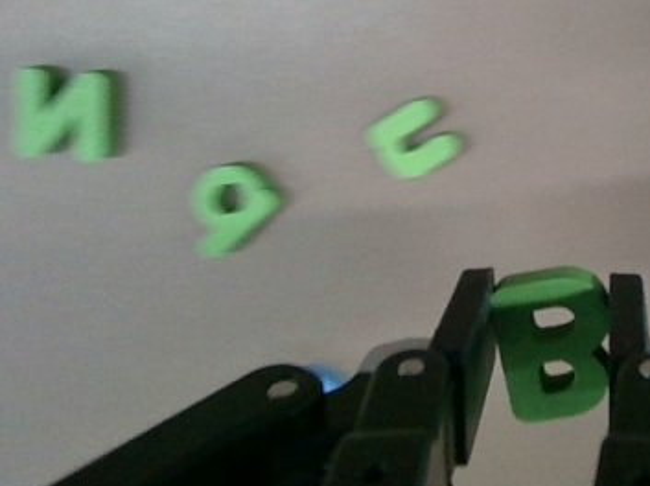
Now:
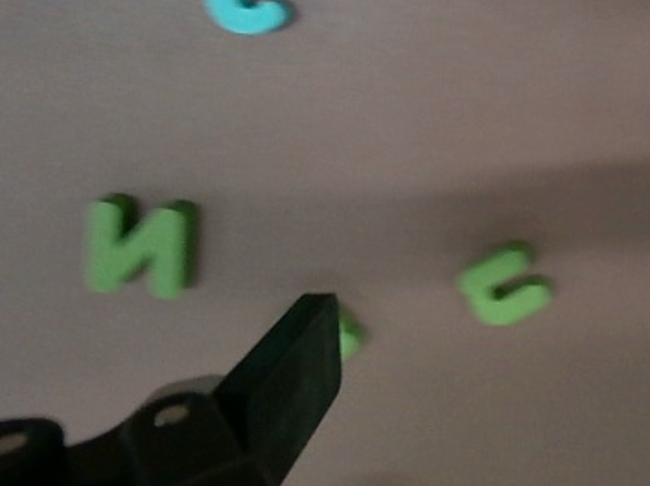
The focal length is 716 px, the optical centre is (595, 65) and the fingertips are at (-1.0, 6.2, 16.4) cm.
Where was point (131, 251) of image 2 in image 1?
[57, 116]
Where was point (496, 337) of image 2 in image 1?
[408, 191]
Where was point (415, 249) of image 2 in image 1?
[328, 107]
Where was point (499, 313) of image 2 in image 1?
[411, 165]
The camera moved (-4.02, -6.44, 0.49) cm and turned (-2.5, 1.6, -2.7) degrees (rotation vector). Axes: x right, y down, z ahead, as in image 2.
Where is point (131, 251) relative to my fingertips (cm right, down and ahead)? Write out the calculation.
In image 1: (57, 116)
Lens distortion: small
With the camera's turn undone = (57, 116) rotated by (2.5, -1.6, 2.7) degrees = (25, 59)
Parallax in y = 59 - 251 = -192 px
Pixels from centre = 59 - 65 = -6 px
Depth = (focal length * move down - pixels from centre * move ahead) / parallax = (716 * (-6.44) - (-6) * 0.49) / (-192) = (-4611.04 - (-2.94)) / (-192) = -4608.1 / (-192) = 24.0 cm
Right of the camera: about -15.7 cm
Down from the camera: about 6.3 cm
Offset = (right, down, depth) - fingertips = (-15.7, 6.3, 24.0) - (-1.0, 6.2, 16.4) = (-14.7, 0.1, 7.6) cm
Would the fingertips close on that exact spot? no
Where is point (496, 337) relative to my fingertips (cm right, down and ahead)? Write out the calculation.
In image 1: (408, 191)
Lens distortion: small
With the camera's turn undone = (408, 191) rotated by (2.5, -1.6, 2.7) degrees = (383, 150)
Parallax in y = 150 - 337 = -187 px
Pixels from centre = 150 - 65 = 85 px
Depth = (focal length * move down - pixels from centre * move ahead) / parallax = (716 * (-6.44) - 85 * 0.49) / (-187) = (-4611.04 - 41.65) / (-187) = -4652.69 / (-187) = 24.9 cm
Right of the camera = (x - centre x) * depth / focal length = (496 - 595) * 24.9 / 716 = -3.4 cm
Down from the camera = (y - centre y) * depth / focal length = (337 - 65) * 24.9 / 716 = 9.5 cm
Offset = (right, down, depth) - fingertips = (-3.4, 9.5, 24.9) - (-1.0, 6.2, 16.4) = (-2.4, 3.3, 8.5) cm
Would the fingertips close on that exact spot? no
